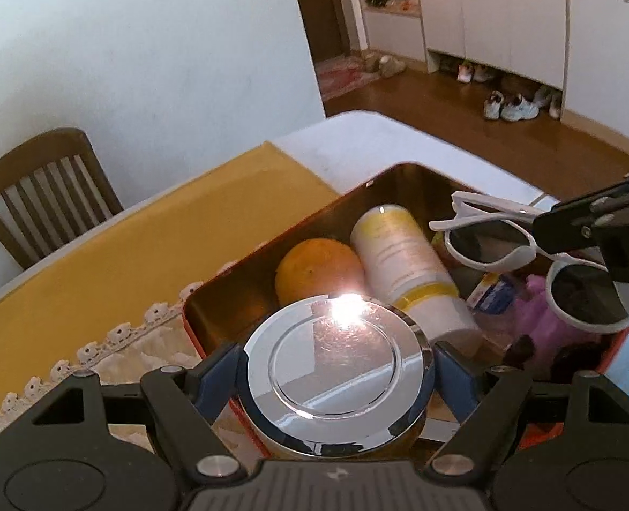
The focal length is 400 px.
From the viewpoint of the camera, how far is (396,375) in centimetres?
13.3

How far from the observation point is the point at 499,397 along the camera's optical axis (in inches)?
3.16

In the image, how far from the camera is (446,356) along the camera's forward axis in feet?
0.414

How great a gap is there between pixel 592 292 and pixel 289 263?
15.7 centimetres

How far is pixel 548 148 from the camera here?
1531 mm

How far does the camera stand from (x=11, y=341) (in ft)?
1.053

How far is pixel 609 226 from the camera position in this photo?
0.294 feet

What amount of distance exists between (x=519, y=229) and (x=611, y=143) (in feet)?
6.161

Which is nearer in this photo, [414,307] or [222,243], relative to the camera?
[414,307]

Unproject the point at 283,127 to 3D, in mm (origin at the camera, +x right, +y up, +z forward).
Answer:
(-101, 402, 1215)

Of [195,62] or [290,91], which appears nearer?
[195,62]

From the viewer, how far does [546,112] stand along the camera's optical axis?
1723 mm

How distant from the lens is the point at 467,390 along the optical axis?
0.345 ft

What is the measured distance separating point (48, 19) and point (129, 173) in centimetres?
50.7

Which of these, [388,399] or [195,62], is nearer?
[388,399]

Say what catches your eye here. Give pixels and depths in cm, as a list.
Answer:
- white bottle [407,265]: 21.3 cm
- chrome-lidded jar [338,377]: 13.5 cm
- red tin [606,358]: 13.5 cm

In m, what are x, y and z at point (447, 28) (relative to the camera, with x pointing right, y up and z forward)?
(0.751, 1.314, 1.953)

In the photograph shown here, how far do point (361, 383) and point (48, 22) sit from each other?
1076 millimetres
